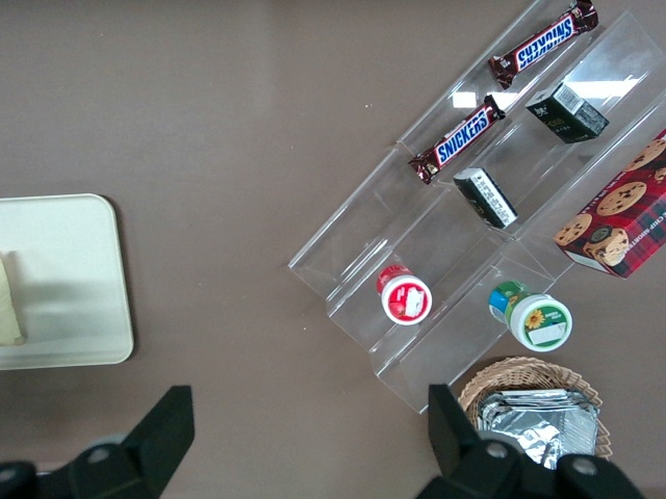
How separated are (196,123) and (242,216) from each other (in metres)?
0.145

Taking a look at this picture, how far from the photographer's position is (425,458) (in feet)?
2.174

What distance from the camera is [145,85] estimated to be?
22.68 inches

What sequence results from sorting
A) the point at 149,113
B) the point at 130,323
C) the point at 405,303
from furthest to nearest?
the point at 130,323 → the point at 149,113 → the point at 405,303

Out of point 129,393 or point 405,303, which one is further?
point 129,393

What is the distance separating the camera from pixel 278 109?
57.7 centimetres

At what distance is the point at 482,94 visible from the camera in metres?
0.566

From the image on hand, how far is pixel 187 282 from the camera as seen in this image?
2.038 feet

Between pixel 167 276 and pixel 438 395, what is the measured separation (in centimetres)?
57.0

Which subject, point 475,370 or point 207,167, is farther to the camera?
point 475,370

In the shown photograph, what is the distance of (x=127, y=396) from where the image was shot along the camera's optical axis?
0.653 m

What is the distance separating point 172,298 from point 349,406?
319 mm

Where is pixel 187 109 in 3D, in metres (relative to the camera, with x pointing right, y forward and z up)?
(-0.212, 0.580, 0.192)

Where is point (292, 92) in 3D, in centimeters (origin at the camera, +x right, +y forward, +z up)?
(-6.4, 57.4, 21.5)

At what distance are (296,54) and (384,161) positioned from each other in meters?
0.189

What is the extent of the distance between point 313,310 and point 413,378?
0.576 feet

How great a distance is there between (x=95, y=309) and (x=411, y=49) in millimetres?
595

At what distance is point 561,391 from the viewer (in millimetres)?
585

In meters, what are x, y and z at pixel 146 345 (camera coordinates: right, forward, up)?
(-0.297, 0.638, -0.153)

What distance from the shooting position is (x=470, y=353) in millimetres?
530

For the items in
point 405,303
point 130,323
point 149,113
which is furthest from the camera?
point 130,323

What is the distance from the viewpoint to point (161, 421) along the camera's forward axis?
0.117m

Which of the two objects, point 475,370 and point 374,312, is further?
point 475,370
